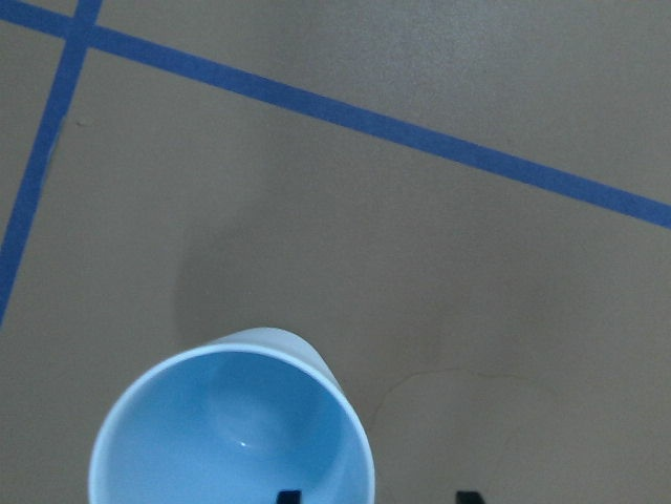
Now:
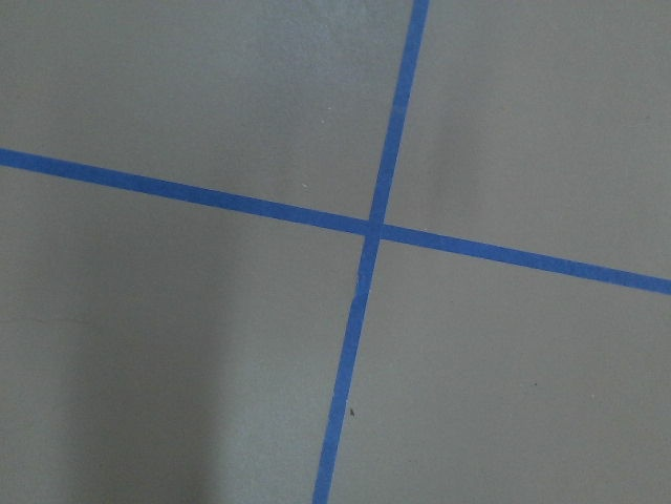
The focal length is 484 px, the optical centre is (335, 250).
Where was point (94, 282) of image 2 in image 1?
[554, 332]
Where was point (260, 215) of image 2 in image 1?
out of view
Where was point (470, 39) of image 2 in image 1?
out of view
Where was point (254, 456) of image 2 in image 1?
out of view
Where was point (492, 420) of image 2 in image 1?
out of view
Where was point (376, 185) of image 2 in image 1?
out of view
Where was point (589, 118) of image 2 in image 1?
out of view
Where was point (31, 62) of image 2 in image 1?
[512, 28]
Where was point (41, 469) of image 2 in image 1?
out of view
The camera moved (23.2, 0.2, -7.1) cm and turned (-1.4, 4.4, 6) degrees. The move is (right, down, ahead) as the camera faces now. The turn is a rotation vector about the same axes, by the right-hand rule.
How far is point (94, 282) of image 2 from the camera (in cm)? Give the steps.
In image 1: (554, 332)
Lens distortion: small
Without the rotation = (554, 332) rotated by (1.4, -4.4, -6) degrees = (516, 297)
Disparity in x = 516 - 94 = 422 px
Pixels from centre = 516 - 335 = 181 px
Depth = (focal length * move right - pixels from centre * move ahead) / disparity = (484 * 23.2 - 181 * (-7.1)) / 422 = (11228.8 - (-1285.1)) / 422 = 12513.9 / 422 = 29.7 cm
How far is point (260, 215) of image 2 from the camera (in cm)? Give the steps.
In image 1: out of view, so can't triangulate
Estimated depth ≈ 30.6 cm
